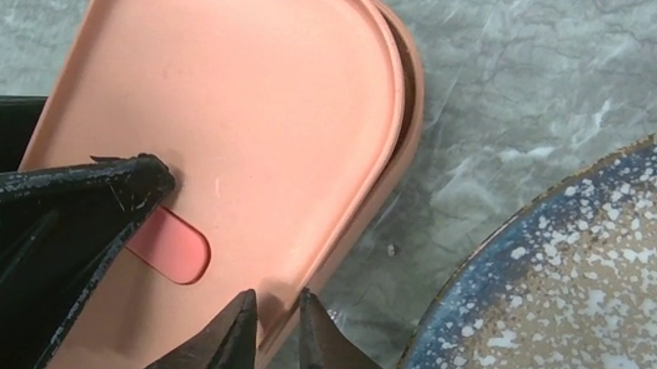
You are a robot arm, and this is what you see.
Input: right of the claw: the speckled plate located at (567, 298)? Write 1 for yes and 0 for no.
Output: 1
